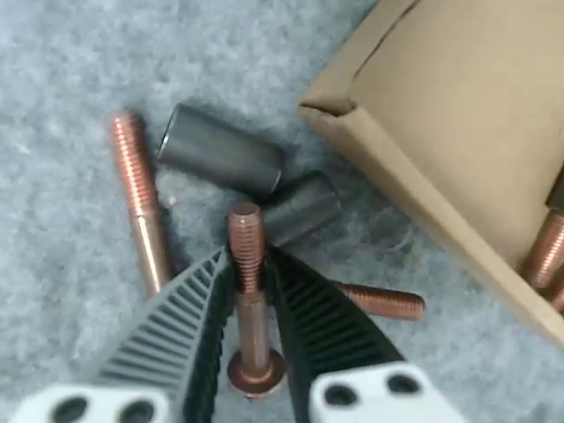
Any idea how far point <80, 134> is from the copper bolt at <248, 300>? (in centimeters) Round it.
Straight line: 7 cm.
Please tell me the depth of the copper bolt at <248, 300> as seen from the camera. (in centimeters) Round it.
I'd say 12 cm.
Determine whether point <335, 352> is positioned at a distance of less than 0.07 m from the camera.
no
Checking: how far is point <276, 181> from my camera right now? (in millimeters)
That's 122 mm.
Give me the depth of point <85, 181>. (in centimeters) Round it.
I'd estimate 12 cm.
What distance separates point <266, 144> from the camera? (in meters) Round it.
Estimated at 0.12 m.
